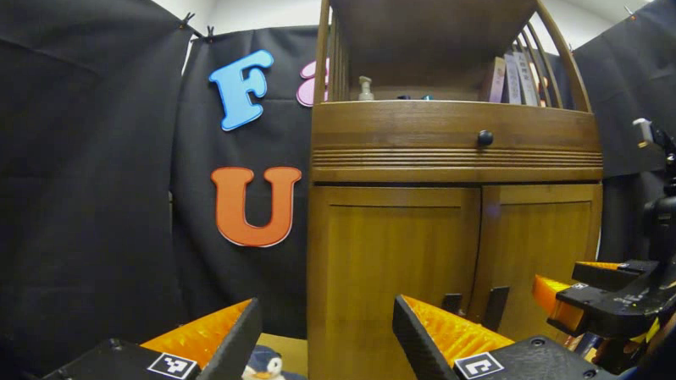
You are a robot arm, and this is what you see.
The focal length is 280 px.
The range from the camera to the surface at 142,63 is 62 cm.
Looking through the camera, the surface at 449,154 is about 39 cm away.
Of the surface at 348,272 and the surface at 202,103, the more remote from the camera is the surface at 202,103.
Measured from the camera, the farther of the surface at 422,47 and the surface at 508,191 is the surface at 422,47.
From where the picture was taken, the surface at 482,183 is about 38 cm away.
